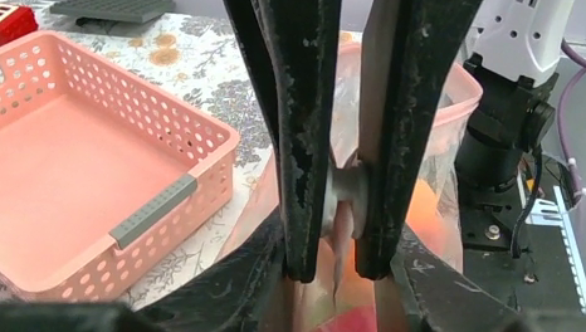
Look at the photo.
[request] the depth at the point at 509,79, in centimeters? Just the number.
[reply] 44
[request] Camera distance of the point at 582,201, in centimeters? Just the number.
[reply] 54
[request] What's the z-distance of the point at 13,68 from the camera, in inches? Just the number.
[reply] 24
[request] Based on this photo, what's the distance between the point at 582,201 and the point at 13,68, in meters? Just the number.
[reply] 0.62
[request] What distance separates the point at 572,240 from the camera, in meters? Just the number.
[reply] 0.50
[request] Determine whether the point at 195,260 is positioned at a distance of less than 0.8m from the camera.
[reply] Yes
